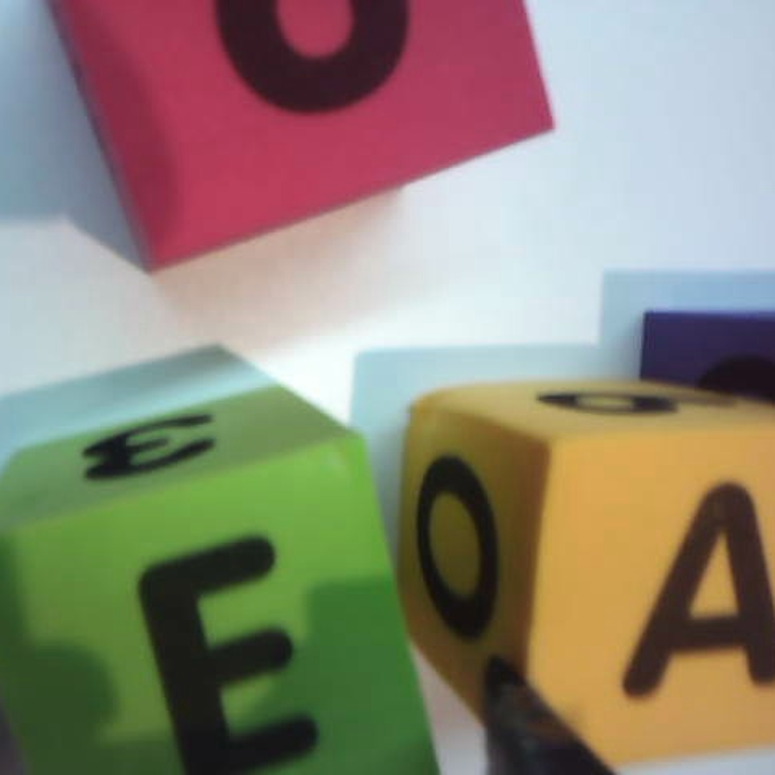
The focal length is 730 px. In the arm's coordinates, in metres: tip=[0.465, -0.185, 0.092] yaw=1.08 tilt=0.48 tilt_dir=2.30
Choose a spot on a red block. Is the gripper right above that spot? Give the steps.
Red block: at (302, 105)
Where the gripper would land: (210, 683)
Offset right in the picture ≈ 0.007 m
Offset up in the picture ≈ 0.071 m
Picture right, in the arm's axes = (cos(yaw), sin(yaw)) = (cos(1.08), sin(1.08)) = (0.471, 0.882)
Picture up, in the arm's axes = (-sin(yaw), cos(yaw)) = (-0.882, 0.471)
Move = offset right × picture right + offset up × picture up = 0.007 × (0.471, 0.882) + 0.071 × (-0.882, 0.471) = (-0.059, 0.040) m
Goal = tip + move = (0.465, -0.185) + (-0.059, 0.040) = (0.406, -0.145) m
Length of the move = √((-0.059)² + 0.040²) = 0.071 m
Lined up (within 0.02 m)? 0.071 ≥ 0.02, so no
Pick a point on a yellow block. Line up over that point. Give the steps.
Yellow block: at (606, 567)
Where the gripper would land: (210, 683)
Offset right in the picture ≈ 0.053 m
Offset up in the picture ≈ 0.016 m
Picture right, in the arm's axes = (cos(yaw), sin(yaw)) = (cos(1.08), sin(1.08)) = (0.471, 0.882)
Picture up, in the arm's axes = (-sin(yaw), cos(yaw)) = (-0.882, 0.471)
Move = offset right × picture right + offset up × picture up = 0.053 × (0.471, 0.882) + 0.016 × (-0.882, 0.471) = (0.011, 0.054) m
Goal = tip + move = (0.465, -0.185) + (0.011, 0.054) = (0.476, -0.131) m
Length of the move = √(0.011² + 0.054²) = 0.055 m
Lined up before the move (within 0.02 m)? 0.055 ≥ 0.02, so no
